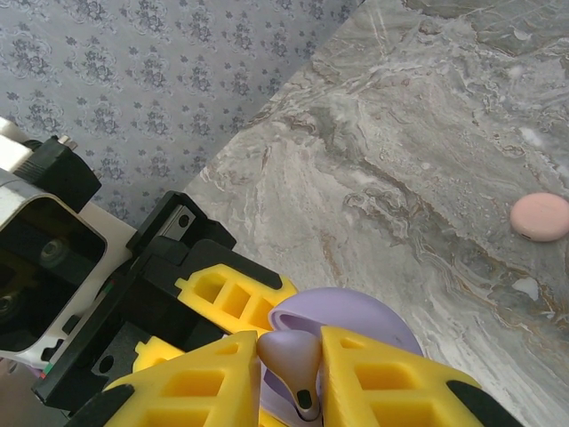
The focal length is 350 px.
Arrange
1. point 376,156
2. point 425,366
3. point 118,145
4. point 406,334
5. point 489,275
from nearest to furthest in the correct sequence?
point 425,366
point 406,334
point 489,275
point 376,156
point 118,145

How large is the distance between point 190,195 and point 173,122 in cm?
14.6

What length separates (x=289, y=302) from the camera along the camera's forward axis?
4.02 inches

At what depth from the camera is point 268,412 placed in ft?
0.34

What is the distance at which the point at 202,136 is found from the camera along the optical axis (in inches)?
27.69

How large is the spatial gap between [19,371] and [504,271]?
74.7cm

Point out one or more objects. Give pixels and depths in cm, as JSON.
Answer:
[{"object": "lavender earbud", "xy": [286, 355], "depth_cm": 8.2}]

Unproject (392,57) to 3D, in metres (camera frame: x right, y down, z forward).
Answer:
(0.177, -0.259, 0.570)

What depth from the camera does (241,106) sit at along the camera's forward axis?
725mm

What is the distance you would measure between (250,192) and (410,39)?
0.37 meters

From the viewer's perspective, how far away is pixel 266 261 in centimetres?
47.6

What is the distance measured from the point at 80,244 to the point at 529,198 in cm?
38.1

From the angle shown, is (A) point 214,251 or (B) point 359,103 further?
(B) point 359,103

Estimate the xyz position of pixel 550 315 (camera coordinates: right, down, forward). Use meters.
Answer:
(0.230, 0.088, 0.298)

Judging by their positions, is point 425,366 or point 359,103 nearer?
point 425,366

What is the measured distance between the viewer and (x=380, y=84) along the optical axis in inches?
21.69

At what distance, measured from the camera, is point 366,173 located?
18.60 inches

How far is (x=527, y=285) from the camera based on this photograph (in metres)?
0.32
